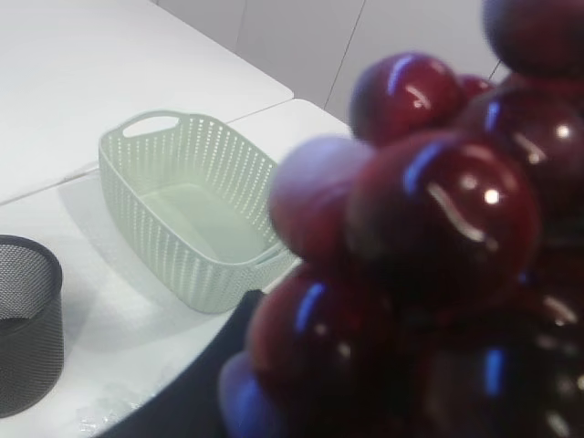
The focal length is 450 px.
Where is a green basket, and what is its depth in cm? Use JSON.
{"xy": [185, 186], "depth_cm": 54.9}
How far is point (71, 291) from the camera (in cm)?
40.4
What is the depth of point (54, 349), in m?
0.32
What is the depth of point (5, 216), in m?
0.45
